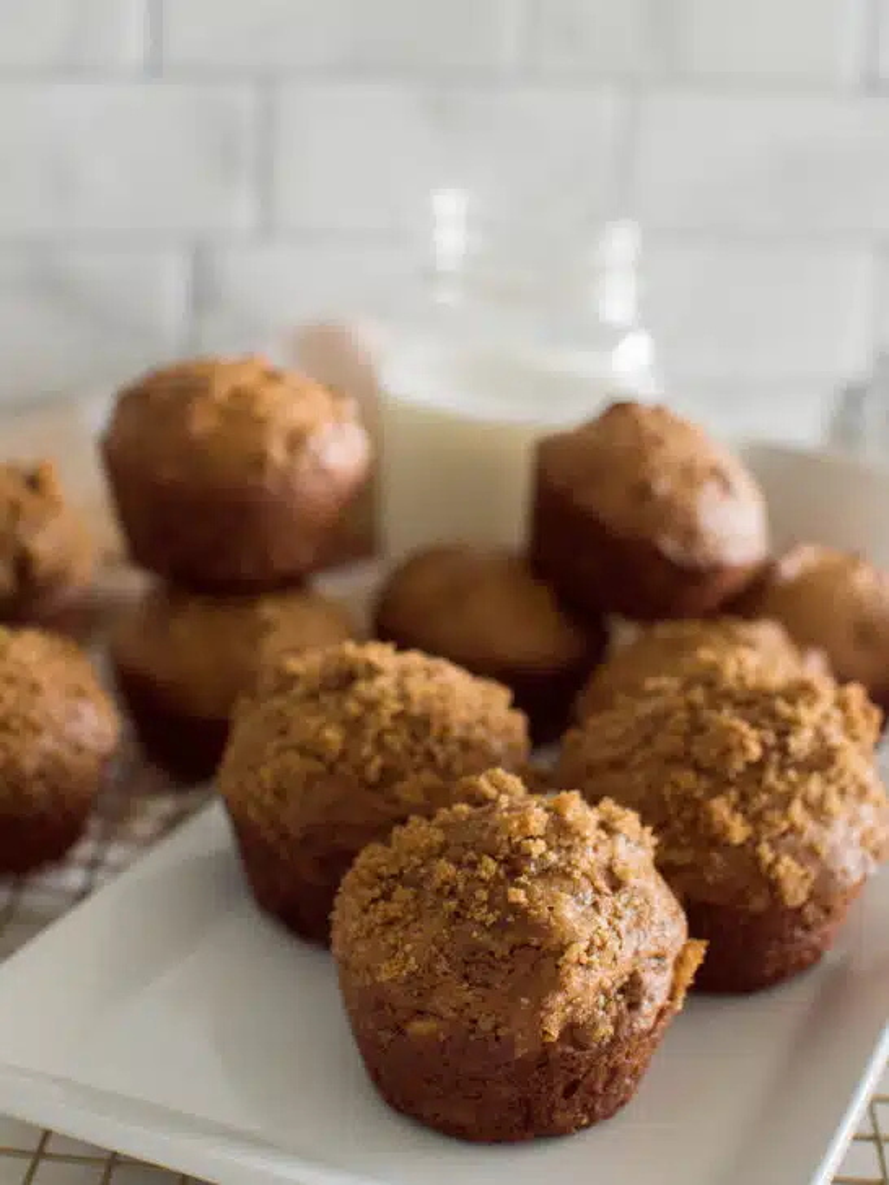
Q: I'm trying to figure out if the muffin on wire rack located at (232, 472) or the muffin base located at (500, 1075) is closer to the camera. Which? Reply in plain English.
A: Looking at the muffin on wire rack located at (232, 472) and the muffin base located at (500, 1075), what sits nearer the lens is the muffin base.
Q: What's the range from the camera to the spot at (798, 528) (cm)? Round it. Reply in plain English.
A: The spot at (798, 528) is at a depth of 81 cm.
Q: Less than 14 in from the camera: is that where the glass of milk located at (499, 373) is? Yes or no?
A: no
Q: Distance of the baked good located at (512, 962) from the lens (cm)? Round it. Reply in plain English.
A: From the lens, the baked good located at (512, 962) is about 53 cm away.
